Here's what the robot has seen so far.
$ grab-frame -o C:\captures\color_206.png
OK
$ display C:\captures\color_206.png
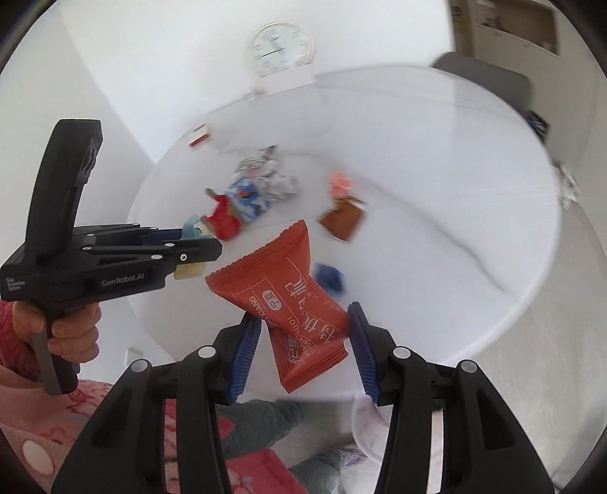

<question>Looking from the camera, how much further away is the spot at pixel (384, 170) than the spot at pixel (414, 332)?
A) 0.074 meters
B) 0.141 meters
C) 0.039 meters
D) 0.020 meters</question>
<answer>B)</answer>
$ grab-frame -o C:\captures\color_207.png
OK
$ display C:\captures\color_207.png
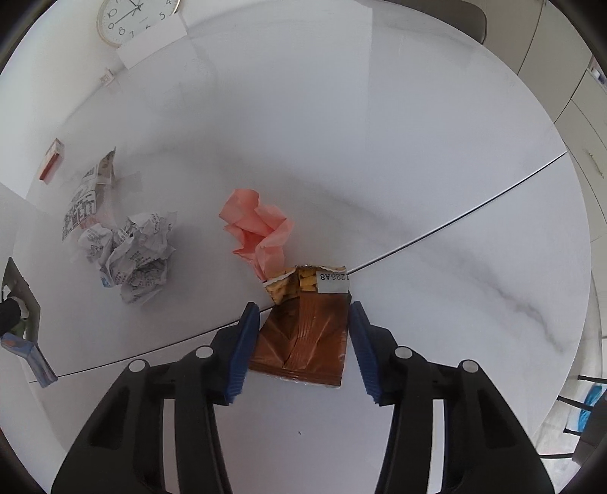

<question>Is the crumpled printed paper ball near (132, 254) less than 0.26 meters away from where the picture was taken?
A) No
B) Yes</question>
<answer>B)</answer>
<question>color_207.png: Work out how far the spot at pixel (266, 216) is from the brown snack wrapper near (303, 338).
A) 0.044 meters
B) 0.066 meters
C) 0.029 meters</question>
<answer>B)</answer>
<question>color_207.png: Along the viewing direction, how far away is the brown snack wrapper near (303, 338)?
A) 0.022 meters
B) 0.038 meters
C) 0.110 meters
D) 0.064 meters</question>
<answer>C)</answer>
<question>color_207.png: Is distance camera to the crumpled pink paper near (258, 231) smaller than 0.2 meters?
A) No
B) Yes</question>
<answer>B)</answer>
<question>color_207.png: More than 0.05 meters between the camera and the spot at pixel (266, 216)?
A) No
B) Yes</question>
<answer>B)</answer>
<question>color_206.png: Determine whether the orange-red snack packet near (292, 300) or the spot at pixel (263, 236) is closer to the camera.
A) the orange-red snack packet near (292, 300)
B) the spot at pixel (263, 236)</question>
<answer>A)</answer>
